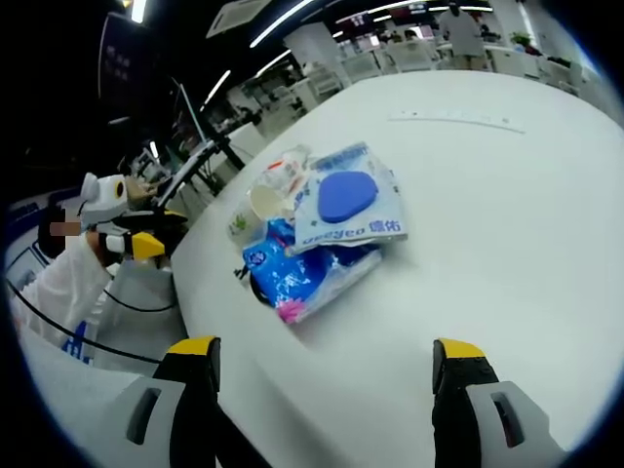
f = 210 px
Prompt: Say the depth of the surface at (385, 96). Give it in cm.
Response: 50.2 centimeters.

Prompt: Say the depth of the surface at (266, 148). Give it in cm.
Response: 65.5 centimeters.

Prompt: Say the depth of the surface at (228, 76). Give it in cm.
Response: 336.9 centimeters.

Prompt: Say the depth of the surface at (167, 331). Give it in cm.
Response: 26.7 centimeters.

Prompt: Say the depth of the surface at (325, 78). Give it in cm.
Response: 283.3 centimeters.

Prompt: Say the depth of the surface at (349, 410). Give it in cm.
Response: 12.2 centimeters.

